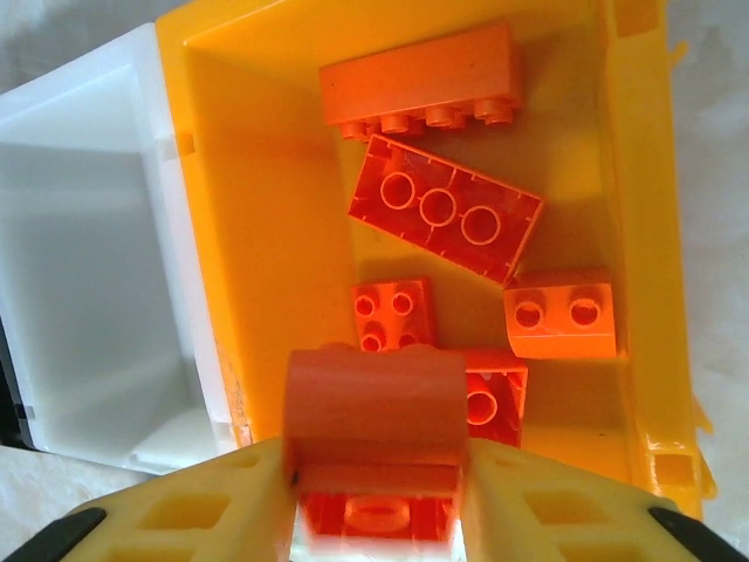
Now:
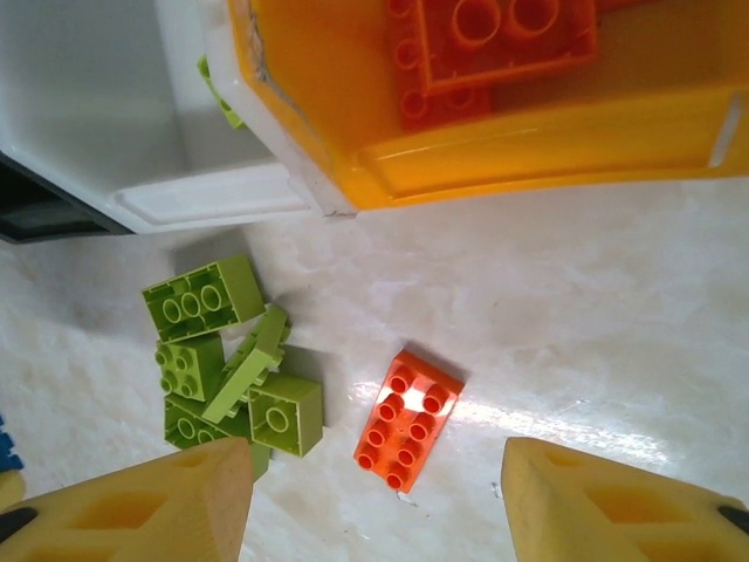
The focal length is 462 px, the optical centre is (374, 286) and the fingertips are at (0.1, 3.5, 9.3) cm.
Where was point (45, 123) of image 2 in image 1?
[73, 416]
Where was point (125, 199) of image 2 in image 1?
[138, 459]
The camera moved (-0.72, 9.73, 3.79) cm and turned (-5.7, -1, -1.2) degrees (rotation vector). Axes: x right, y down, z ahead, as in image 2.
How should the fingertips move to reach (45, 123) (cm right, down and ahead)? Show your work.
In image 1: (73, 416)
Lens distortion: small
Corrected for the turn = (73, 416) rotated by (5.7, 1, 1.2) degrees = (89, 360)
Shift in y = 360 - 123 = 237 px
Pixels from centre = 360 - 286 = 74 px
Depth = (focal length × move down - pixels from centre × move ahead) / shift = (462 × 9.73 - 74 × 3.79) / 237 = (4495.26 - 280.46) / 237 = 4214.8 / 237 = 17.8 cm
Right of the camera ≈ -12.9 cm
Down from the camera ≈ -6.4 cm
Offset = (right, down, depth) - fingertips = (-12.9, -6.4, 17.8) - (0.1, 3.5, 9.3) = (-13.0, -9.9, 8.5) cm
Between the fingers? no
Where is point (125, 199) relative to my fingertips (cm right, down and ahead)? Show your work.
In image 1: (138, 459)
Lens distortion: small
Corrected for the turn = (138, 459) rotated by (5.7, 1, 1.2) degrees = (152, 402)
Shift in y = 402 - 199 = 203 px
Pixels from centre = 402 - 286 = 116 px
Depth = (focal length × move down - pixels from centre × move ahead) / shift = (462 × 9.73 - 116 × 3.79) / 203 = (4495.26 - 439.64) / 203 = 4055.62 / 203 = 20.0 cm
Right of the camera = (x - centre x) × depth / focal length = (125 - 374) × 20.0 / 462 = -10.8 cm
Down from the camera = (y - centre y) × depth / focal length = (199 - 286) × 20.0 / 462 = -3.8 cm
Offset = (right, down, depth) - fingertips = (-10.8, -3.8, 20.0) - (0.1, 3.5, 9.3) = (-10.9, -7.3, 10.7) cm
Between the fingers? no
